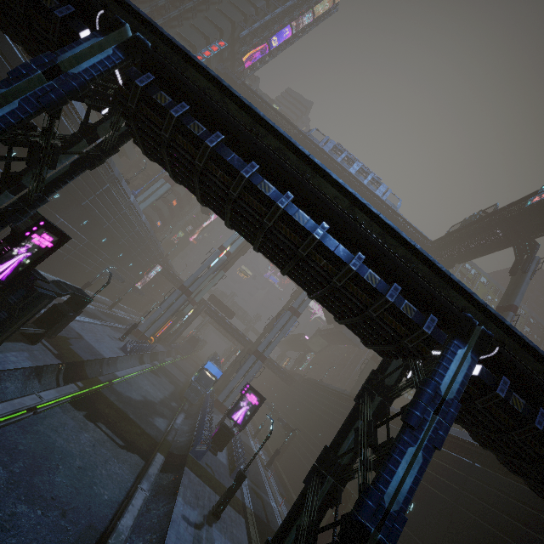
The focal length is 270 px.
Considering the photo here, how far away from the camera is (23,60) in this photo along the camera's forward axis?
1730 cm

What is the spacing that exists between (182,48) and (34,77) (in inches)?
159

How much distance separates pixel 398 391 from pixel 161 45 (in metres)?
13.4

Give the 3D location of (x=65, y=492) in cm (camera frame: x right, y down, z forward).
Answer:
(-812, 869, 1071)

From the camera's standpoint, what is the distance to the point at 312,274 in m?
8.59

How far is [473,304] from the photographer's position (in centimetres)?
760

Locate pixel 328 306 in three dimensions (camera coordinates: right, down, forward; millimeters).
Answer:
(1943, 1184, 9352)

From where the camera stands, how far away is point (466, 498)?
17062 millimetres

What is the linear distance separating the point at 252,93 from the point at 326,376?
235ft

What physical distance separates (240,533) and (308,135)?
50863mm

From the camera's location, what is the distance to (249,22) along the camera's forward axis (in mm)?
47625

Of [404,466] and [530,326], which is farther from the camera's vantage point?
[530,326]

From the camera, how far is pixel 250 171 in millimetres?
7715

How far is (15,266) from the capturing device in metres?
11.5

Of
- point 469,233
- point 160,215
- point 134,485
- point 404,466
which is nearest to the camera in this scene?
point 404,466

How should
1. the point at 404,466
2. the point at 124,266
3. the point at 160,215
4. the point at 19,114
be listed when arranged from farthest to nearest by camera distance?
the point at 160,215
the point at 124,266
the point at 19,114
the point at 404,466

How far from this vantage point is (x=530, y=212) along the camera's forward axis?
3219cm

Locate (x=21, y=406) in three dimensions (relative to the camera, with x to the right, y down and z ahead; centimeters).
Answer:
(-1073, 578, 1166)

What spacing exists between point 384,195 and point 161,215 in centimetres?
5036

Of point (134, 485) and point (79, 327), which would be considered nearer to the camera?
point (134, 485)

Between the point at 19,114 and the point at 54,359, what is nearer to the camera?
the point at 19,114

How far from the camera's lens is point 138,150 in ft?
198

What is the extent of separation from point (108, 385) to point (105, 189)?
21383mm
